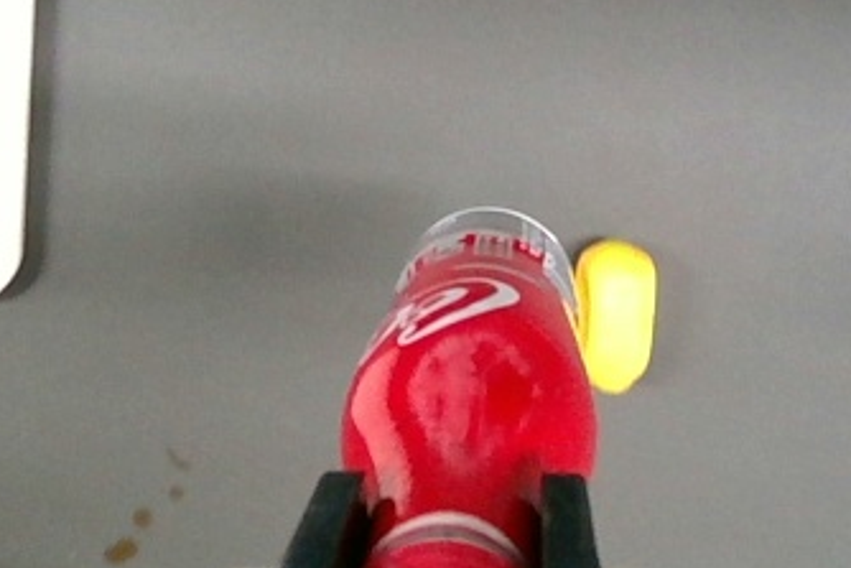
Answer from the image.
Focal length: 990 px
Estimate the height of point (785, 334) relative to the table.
0 cm

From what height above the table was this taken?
53 cm

